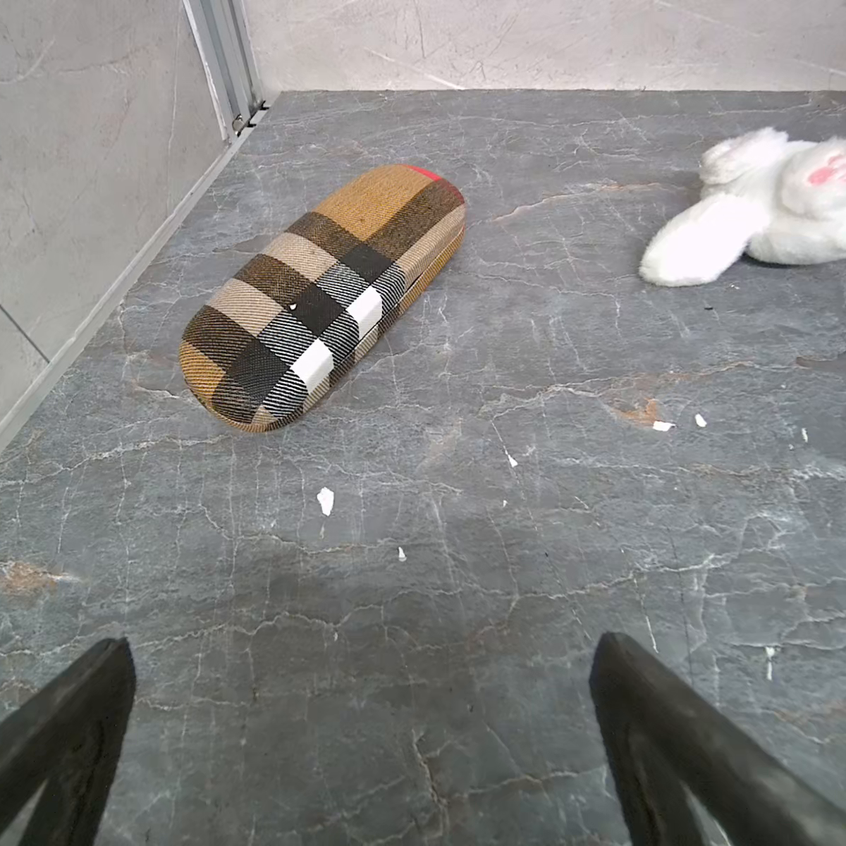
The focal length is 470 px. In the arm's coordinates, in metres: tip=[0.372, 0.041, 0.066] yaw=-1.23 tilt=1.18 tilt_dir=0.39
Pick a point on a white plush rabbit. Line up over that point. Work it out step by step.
White plush rabbit: at (797, 201)
Where the gripper would land: (380, 721)
Error right in the picture ≈ 0.176 m
Error up in the picture ≈ 0.159 m
Picture right, in the arm's axes = (cos(yaw), sin(yaw)) = (cos(-1.23), sin(-1.23)) = (0.334, -0.942)
Picture up, in the arm's axes = (-sin(yaw), cos(yaw)) = (0.942, 0.334)
Move = error right × picture right + error up × picture up = 0.176 × (0.334, -0.942) + 0.159 × (0.942, 0.334) = (0.209, -0.113) m
Target = tip + move = (0.372, 0.041) + (0.209, -0.113) = (0.581, -0.072) m
Distance to move = √(0.209² + (-0.113)²) = 0.238 m
Lined up already (within 0.02 m)? 0.238 ≥ 0.02, so no
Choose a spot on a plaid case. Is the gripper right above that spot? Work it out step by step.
Plaid case: at (280, 333)
Where the gripper would land: (380, 721)
Error right in the picture ≈ -0.033 m
Error up in the picture ≈ 0.116 m
Picture right, in the arm's axes = (cos(yaw), sin(yaw)) = (cos(-1.23), sin(-1.23)) = (0.334, -0.942)
Picture up, in the arm's axes = (-sin(yaw), cos(yaw)) = (0.942, 0.334)
Move = error right × picture right + error up × picture up = -0.033 × (0.334, -0.942) + 0.116 × (0.942, 0.334) = (0.098, 0.070) m
Target = tip + move = (0.372, 0.041) + (0.098, 0.070) = (0.470, 0.111) m
Distance to move = √(0.098² + 0.070²) = 0.120 m
Lined up (within 0.02 m)? 0.120 ≥ 0.02, so no
